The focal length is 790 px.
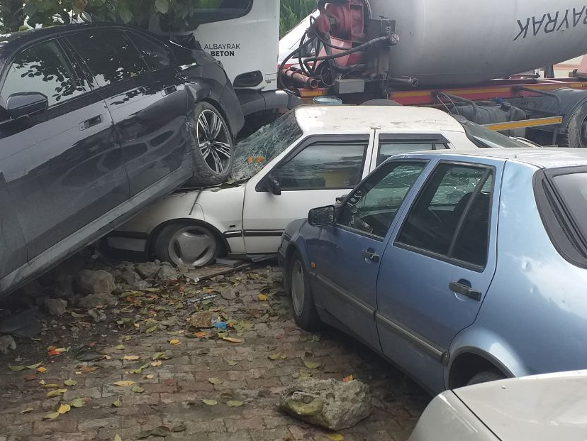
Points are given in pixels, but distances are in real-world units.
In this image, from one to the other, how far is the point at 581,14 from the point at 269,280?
266 inches

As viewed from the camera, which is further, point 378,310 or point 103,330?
point 103,330

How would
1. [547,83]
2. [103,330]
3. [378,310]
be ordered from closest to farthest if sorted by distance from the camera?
1. [378,310]
2. [103,330]
3. [547,83]

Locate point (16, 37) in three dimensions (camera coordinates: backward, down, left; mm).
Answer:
(-5839, -1304, 1968)

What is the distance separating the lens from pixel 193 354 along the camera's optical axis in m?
5.30

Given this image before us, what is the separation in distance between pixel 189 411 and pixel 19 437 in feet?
2.81

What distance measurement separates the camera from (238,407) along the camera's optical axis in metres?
4.43

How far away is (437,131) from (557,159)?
142 inches

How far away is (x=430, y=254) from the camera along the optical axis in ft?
12.7

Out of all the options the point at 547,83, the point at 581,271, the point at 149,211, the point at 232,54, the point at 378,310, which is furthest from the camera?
the point at 547,83

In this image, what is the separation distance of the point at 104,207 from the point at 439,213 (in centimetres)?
283

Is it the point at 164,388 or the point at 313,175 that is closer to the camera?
the point at 164,388

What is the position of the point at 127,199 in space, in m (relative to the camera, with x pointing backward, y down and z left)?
(-6.16, -0.16, 1.26)

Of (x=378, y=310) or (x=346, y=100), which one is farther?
(x=346, y=100)

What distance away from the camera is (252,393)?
15.2ft

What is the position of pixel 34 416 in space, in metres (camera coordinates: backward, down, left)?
(-4.34, 1.04, 1.38)

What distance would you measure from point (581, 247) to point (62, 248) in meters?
3.58

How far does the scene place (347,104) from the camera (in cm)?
1042

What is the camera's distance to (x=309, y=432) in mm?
4105

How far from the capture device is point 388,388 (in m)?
4.70

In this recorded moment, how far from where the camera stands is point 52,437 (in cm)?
408

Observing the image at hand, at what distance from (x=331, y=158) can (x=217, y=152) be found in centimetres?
108

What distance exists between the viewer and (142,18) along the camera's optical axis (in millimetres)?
8473
